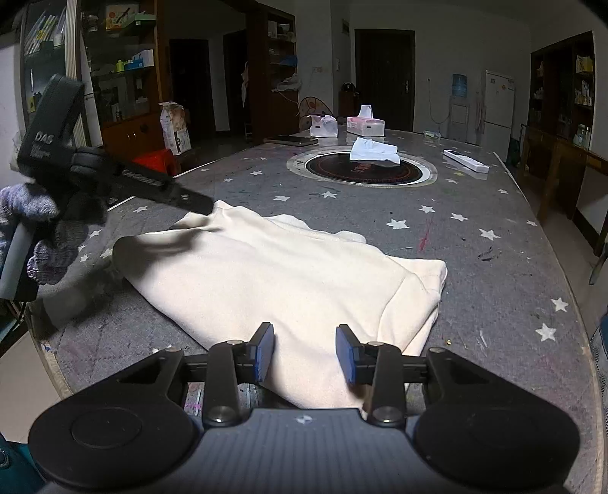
Give me the range from the camera to the spot at (392, 279). Answer in metres. 0.19m
The spot at (392, 279) and the spot at (342, 66): distance? Answer in metres. 4.82m
How far from the camera would you say the spot at (532, 198) is? Answer in metres. 2.23m
Which is the more faraway one, the spot at (230, 68) or the spot at (433, 338)? the spot at (230, 68)
Please compute the straight-line distance between the spot at (532, 198) and the spot at (433, 338). Answer in metres. 3.22m
Does the spot at (319, 340) or the spot at (168, 108) sit farther from the camera? the spot at (168, 108)
